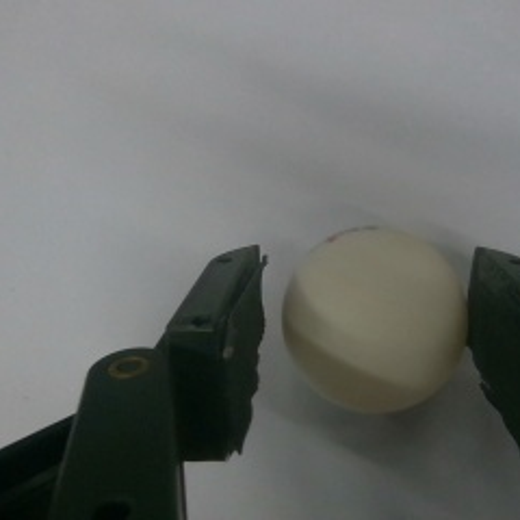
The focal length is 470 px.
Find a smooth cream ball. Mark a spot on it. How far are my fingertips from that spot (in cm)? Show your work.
Where the fingertips would meet: pixel (355, 286), depth ≈ 11.2 cm
Smooth cream ball: pixel (373, 302), depth ≈ 8.7 cm
Forward = object depth − fingertip depth = 8.7 − 11.2 = -2.5 cm
Right of the fingertips ≈ 0.1 cm
Down from the fingertips ≈ 0.1 cm
Total distance = √(forward² + right² + down²) = √((-2.5)² + 0.1² + 0.1²) = 2.5 cm
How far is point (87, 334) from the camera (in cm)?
12.7
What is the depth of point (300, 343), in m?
0.088
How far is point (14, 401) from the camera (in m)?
0.123
